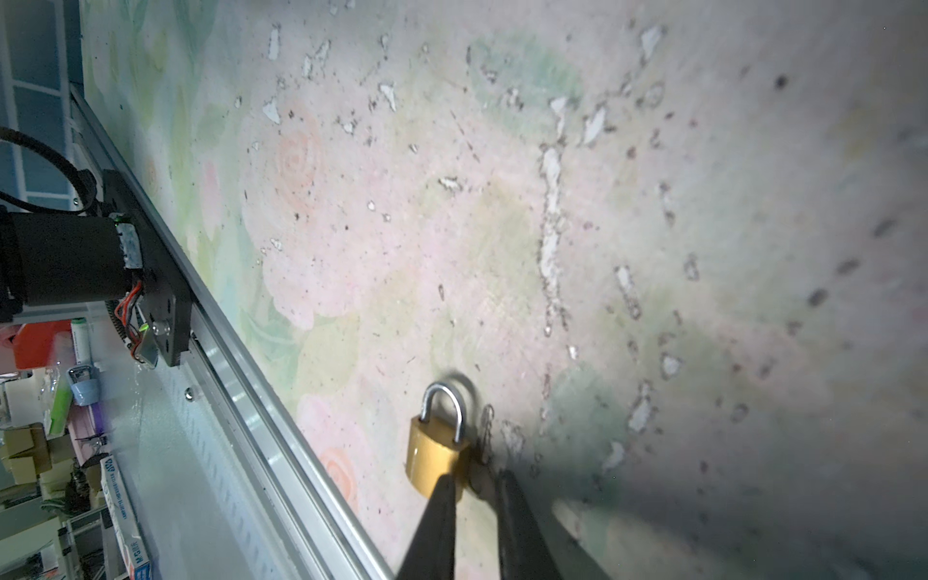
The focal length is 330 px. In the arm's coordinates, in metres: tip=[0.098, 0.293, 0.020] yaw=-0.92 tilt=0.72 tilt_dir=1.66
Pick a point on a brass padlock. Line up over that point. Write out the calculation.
Brass padlock: at (440, 448)
Going straight down, the gripper lands at: (484, 475)
Gap right in the image ≈ -0.011 m
Gap up in the image ≈ 0.009 m
Image right, in the arm's axes = (cos(yaw), sin(yaw)) = (cos(-0.92), sin(-0.92)) = (0.606, -0.796)
Image up, in the arm's axes = (-sin(yaw), cos(yaw)) = (0.796, 0.606)
Move = gap right × image right + gap up × image up = -0.011 × (0.606, -0.796) + 0.009 × (0.796, 0.606) = (0.000, 0.014) m
Goal = tip + move = (0.098, 0.293) + (0.000, 0.014) = (0.098, 0.307) m
Distance to move = √(0.000² + 0.014²) = 0.014 m
Lined up already (within 0.02 m)? 0.014 < 0.02, so yes
